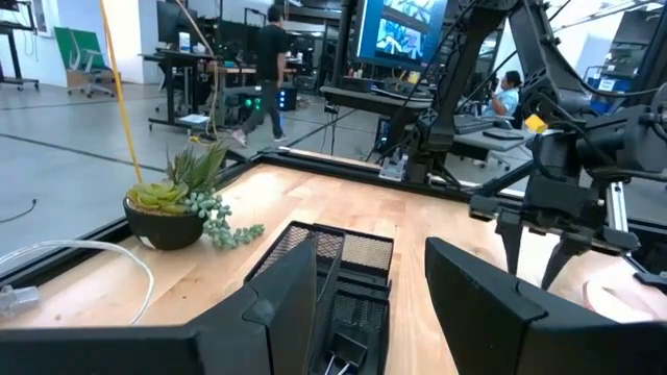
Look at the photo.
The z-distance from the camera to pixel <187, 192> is 16.1 inches.
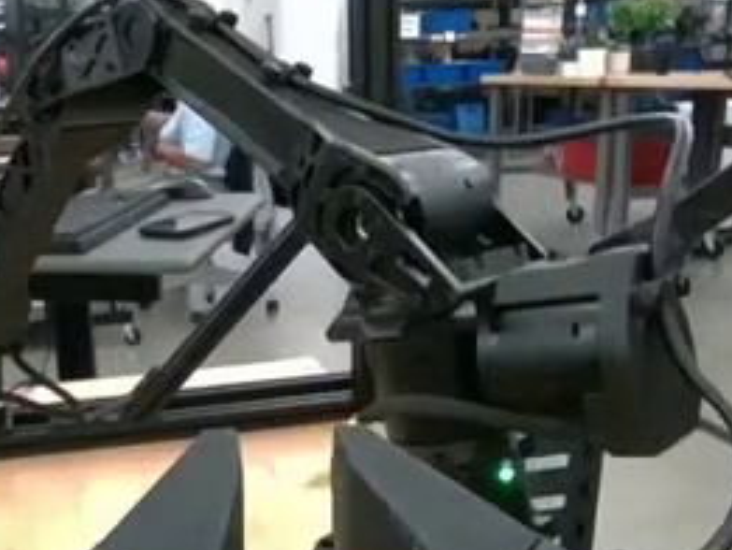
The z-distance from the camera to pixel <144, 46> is 18.8 inches.
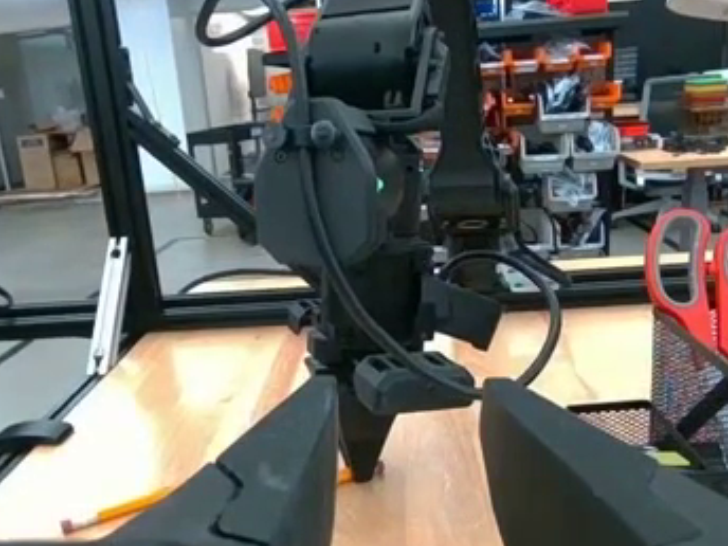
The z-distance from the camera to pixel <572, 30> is 82.7 inches.
